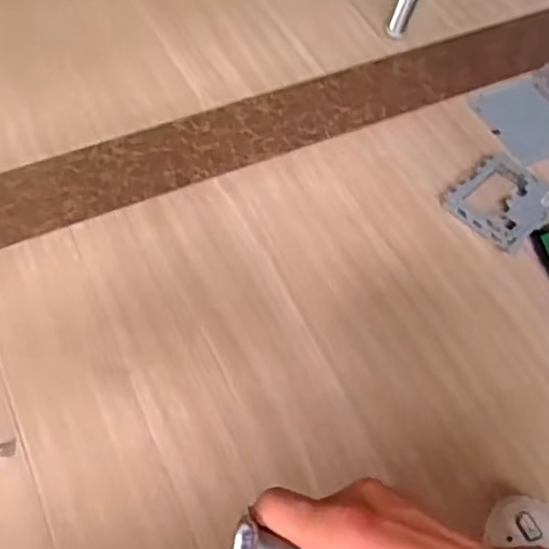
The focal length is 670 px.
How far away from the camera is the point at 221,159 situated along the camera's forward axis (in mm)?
1093

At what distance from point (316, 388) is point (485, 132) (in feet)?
1.829

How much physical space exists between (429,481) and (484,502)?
0.068 meters

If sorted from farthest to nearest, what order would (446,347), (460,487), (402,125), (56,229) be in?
1. (402,125)
2. (56,229)
3. (446,347)
4. (460,487)

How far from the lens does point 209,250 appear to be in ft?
3.193

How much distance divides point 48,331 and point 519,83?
2.872ft

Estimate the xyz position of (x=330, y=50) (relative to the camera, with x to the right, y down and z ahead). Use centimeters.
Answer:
(10.3, -40.4, 123.0)

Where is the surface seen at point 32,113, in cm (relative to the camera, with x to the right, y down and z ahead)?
(-39.6, -26.3, 115.4)

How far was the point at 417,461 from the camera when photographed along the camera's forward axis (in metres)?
0.777

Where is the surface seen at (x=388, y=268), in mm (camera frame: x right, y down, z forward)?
(164, -8, 949)

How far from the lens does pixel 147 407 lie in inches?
32.74

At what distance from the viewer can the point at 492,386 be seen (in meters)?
0.847

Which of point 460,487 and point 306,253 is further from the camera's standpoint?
point 306,253

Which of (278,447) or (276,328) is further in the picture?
(276,328)

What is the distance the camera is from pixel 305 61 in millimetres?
1221

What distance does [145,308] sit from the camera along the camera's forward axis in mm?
919

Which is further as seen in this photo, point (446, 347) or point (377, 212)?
point (377, 212)

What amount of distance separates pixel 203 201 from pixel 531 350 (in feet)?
1.716

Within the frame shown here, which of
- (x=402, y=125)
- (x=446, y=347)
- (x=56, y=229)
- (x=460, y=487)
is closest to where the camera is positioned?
(x=460, y=487)

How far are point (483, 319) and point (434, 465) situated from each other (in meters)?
0.240

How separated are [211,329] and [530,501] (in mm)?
452

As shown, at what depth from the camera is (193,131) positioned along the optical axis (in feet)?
3.673

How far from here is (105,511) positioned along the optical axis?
761mm
